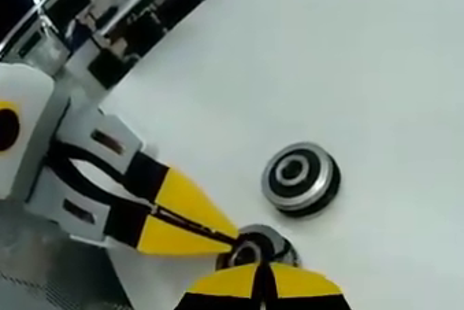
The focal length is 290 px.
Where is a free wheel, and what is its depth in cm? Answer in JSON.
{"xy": [301, 179], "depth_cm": 14.8}
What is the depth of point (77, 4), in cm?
277.4
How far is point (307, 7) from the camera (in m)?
0.335
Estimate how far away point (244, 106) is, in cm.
25.6
